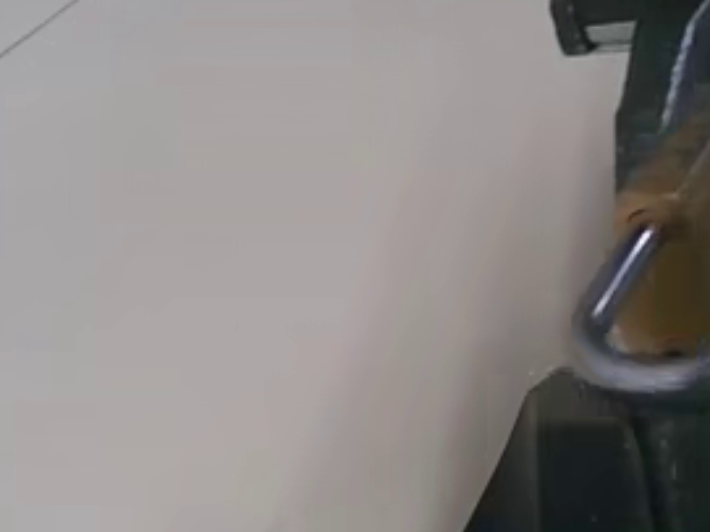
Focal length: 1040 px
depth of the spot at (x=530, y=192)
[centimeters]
32.3 cm
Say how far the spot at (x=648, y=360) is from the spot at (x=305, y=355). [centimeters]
19.3 cm
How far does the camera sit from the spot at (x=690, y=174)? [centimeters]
9.0 cm
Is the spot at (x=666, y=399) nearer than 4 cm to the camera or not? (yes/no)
No
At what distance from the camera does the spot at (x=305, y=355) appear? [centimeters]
26.6 cm
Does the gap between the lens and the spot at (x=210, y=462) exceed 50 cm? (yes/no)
No
